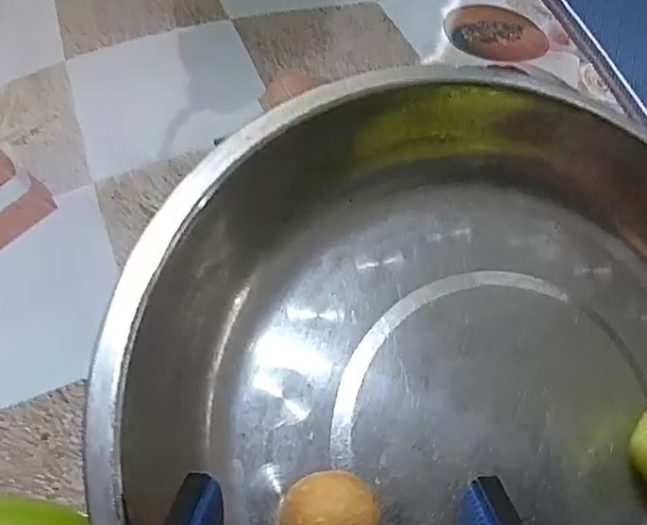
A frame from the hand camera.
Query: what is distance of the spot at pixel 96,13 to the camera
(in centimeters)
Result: 21.4 cm
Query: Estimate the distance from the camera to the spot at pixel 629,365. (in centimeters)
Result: 17.9 cm
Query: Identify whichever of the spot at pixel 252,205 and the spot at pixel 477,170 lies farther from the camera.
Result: The spot at pixel 477,170
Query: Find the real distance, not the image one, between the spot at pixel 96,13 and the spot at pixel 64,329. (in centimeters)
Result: 13.7 cm
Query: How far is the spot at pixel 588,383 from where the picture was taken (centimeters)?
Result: 17.4 cm
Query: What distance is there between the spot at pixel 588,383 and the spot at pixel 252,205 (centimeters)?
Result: 12.1 cm
